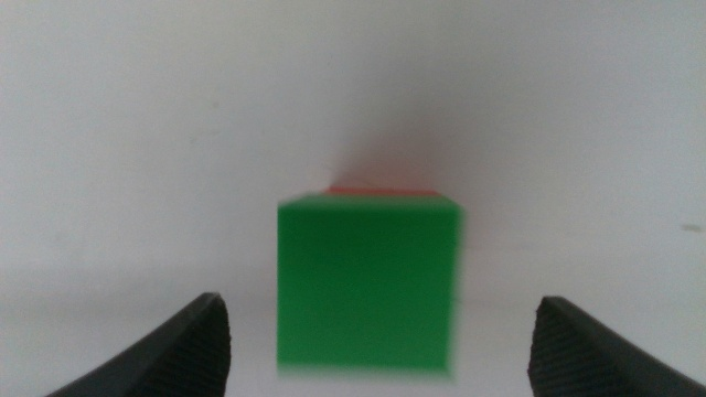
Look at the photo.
How far is the green cube at pixel (366, 282) from where the picture was taken (centimeters)? Round it. Tell me briefly. Its depth is about 13 cm.
